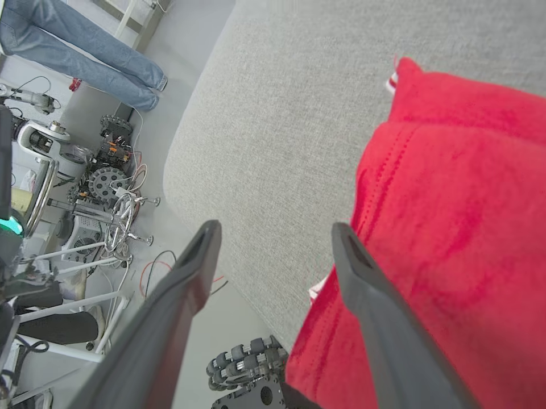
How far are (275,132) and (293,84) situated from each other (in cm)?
4.5

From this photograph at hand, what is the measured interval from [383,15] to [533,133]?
5.29 inches

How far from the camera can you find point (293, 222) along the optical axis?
0.208m

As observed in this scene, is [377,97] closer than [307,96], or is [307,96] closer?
[377,97]

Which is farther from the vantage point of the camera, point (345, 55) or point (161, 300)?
point (345, 55)

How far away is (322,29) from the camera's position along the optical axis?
0.235 metres

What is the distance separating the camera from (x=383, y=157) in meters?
0.134

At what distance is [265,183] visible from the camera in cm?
24.3

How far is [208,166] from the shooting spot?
1.090 feet

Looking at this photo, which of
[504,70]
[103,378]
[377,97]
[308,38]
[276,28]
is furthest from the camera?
[276,28]

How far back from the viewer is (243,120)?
29.5cm

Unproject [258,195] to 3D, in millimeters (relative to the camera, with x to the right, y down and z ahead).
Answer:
(-13, -8, 248)

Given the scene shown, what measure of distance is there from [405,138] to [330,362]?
0.109 meters

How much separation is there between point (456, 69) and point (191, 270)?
0.162 meters

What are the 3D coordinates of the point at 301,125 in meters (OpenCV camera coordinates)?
(0.023, -0.064, 0.225)

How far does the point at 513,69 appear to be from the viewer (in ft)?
0.410

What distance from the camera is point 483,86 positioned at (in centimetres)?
12.2

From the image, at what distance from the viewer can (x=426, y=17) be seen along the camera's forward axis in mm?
165

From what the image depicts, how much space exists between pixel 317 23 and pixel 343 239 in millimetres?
226

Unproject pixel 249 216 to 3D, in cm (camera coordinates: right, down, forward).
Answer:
(-2.1, 1.1, 25.1)

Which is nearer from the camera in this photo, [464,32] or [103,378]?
[103,378]

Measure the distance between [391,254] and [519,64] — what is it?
10.4 centimetres

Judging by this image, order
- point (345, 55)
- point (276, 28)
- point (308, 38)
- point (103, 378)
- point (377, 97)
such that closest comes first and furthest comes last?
point (103, 378), point (377, 97), point (345, 55), point (308, 38), point (276, 28)
